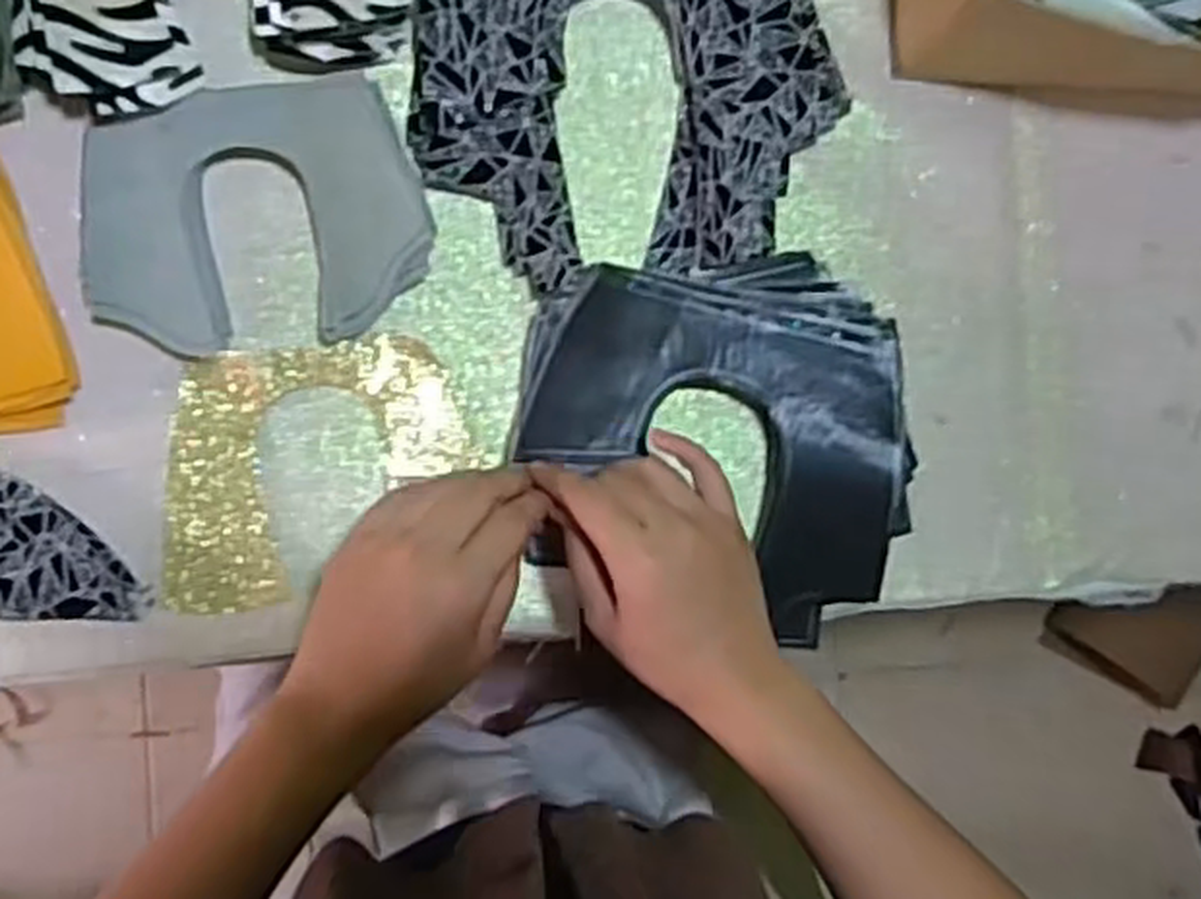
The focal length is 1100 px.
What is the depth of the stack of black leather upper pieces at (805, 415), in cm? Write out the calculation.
Opposite edges: (573, 297), (909, 529)
True size: about 20.0 cm
Apparent size = sqrt((909 - 573)^2 + (529 - 297)^2) = 408 px
Depth = focal length * true size / apparent size = 1100 * 20.0 / 408 = 53.9 cm
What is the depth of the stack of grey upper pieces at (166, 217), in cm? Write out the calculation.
Opposite edges: (80, 215), (433, 217)
True size: about 16.7 cm
Apparent size = sqrt((433 - 80)^2 + (217 - 215)^2) = 353 px
Depth = focal length * true size / apparent size = 1100 * 16.7 / 353 = 52.0 cm
